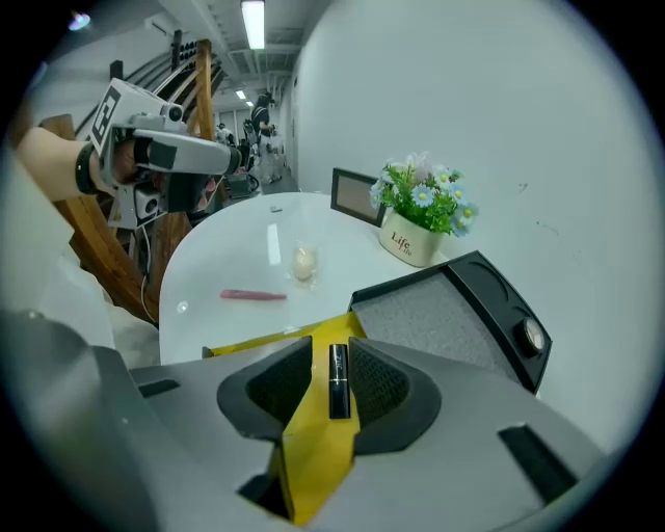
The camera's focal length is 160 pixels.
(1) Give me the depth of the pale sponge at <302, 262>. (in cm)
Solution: I'd estimate 24.2cm.
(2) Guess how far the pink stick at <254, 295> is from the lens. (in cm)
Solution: Close to 21.6cm.
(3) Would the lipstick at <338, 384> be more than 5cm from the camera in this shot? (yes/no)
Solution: Yes.
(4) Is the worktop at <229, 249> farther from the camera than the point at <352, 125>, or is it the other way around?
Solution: The farther one is the point at <352, 125>.
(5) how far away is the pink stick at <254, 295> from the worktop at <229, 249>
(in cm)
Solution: About 13.7cm, straight-line.
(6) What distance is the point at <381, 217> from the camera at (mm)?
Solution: Around 365mm.
